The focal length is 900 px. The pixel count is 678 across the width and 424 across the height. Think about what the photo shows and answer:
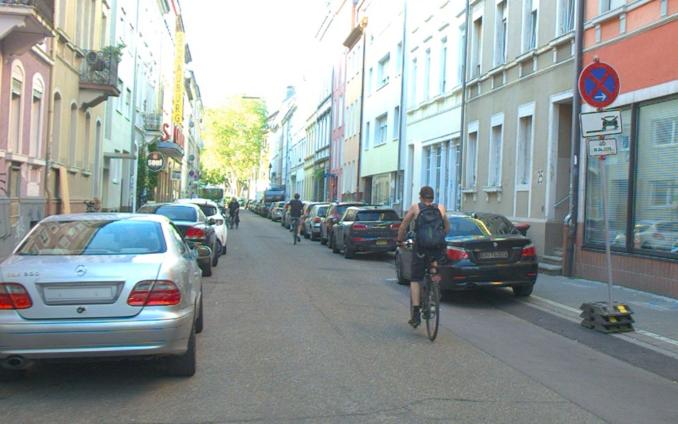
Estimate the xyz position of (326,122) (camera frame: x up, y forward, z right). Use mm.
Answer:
(6730, 70734, -993)

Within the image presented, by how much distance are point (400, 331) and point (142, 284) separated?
4988 mm

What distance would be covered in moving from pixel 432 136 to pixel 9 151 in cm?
1825

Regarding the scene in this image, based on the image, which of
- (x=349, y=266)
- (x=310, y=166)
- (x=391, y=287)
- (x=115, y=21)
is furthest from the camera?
(x=310, y=166)

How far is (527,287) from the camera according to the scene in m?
15.7

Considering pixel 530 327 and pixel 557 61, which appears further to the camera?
pixel 557 61

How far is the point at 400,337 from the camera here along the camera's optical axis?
10769mm

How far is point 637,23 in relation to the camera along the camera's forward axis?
54.7ft

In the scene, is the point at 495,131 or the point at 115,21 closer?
the point at 495,131

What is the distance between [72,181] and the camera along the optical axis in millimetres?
26336

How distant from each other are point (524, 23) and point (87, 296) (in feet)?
60.5

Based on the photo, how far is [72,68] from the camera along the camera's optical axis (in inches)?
1004

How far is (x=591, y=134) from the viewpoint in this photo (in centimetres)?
1171

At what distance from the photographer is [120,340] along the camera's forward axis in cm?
707

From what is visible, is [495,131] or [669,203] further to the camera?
[495,131]

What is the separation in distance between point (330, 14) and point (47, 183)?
150ft

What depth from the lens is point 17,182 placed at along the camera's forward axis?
19.5 m

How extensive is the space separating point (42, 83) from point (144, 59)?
2608 centimetres

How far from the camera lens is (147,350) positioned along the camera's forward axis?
7.14 metres

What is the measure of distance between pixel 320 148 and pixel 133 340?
2641 inches

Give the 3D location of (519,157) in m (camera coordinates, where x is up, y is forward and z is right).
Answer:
(1.35, 23.38, 4.74)

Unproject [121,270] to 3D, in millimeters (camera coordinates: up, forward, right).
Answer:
(-440, 7199, -1708)

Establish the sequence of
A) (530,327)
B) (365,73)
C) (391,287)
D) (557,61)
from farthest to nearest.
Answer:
1. (365,73)
2. (557,61)
3. (391,287)
4. (530,327)
